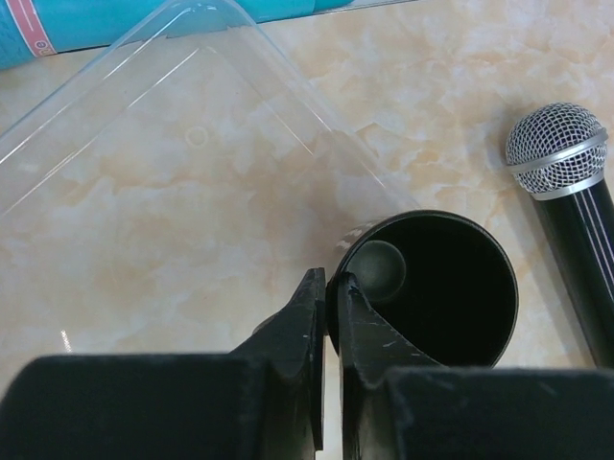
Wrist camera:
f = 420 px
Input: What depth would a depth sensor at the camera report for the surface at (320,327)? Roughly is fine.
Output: roughly 4 inches
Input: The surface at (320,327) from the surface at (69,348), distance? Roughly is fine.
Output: roughly 7 inches
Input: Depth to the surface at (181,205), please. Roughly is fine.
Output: roughly 8 inches
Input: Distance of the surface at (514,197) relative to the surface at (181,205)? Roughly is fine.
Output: roughly 8 inches
